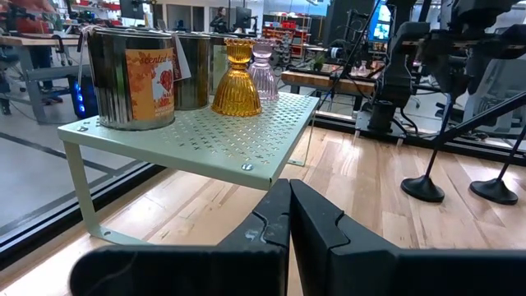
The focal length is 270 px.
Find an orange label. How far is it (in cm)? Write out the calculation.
Location: (149, 62)
Edges: (149, 49), (151, 119)
Span in the image = √((151 - 149)² + (119 - 49)²) = 70 px
True span ≈ 6.6 cm
Depth = focal length · true span / span in the image = 270 · 6.6 / 70 = 25.5 cm
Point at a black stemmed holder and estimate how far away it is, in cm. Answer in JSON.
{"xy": [491, 190], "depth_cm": 47.6}
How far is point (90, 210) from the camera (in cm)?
30.5
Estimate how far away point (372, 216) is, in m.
0.39
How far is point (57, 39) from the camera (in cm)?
172.4
